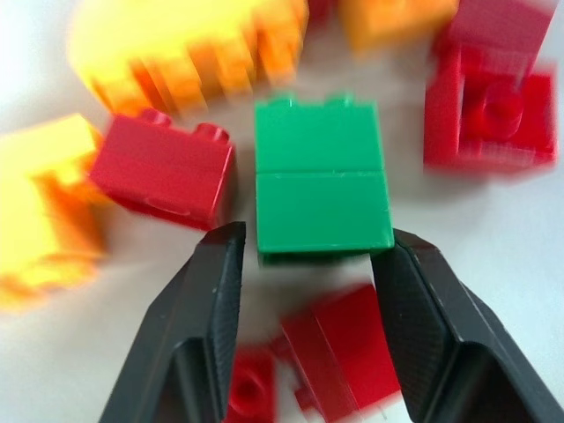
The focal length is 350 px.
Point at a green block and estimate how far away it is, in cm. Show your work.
Location: (322, 189)
Endpoints: (256, 178), (384, 173)
Size in the image = sqrt((384 - 256)^2 + (178 - 173)^2) = 128 px
Real size: about 3.2 cm
Depth = focal length * real size / size in the image = 350 * 3.2 / 128 = 8.8 cm
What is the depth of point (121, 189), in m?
0.09
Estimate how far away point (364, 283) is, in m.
0.10
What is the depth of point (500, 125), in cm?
10.1
